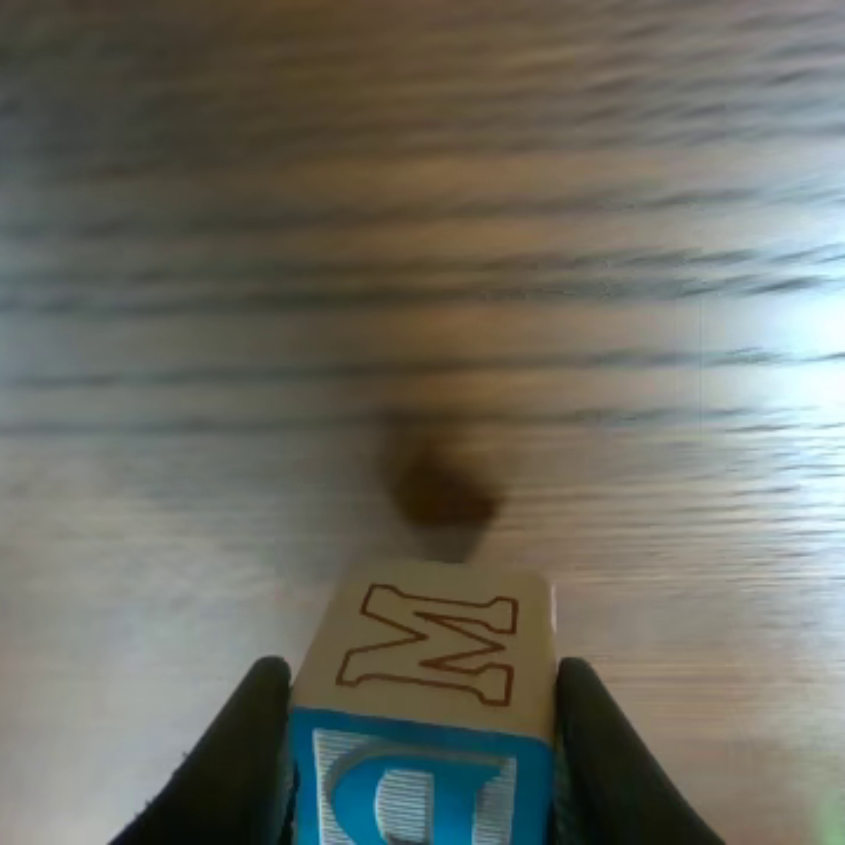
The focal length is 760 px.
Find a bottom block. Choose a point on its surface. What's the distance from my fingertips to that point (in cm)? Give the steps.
Where the fingertips would meet: pixel (416, 699), depth ≈ 9.5 cm
Bottom block: pixel (407, 782), depth ≈ 7.9 cm
Forward = object depth − fingertip depth = 7.9 − 9.5 = -1.6 cm
Right of the fingertips ≈ -0.1 cm
Down from the fingertips ≈ 0.3 cm
Distance = √(forward² + right² + down²) = √((-1.6)² + (-0.1)² + 0.3²) = 1.6 cm
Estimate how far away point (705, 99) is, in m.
0.070
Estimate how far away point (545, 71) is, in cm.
6.9
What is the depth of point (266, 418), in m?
0.102
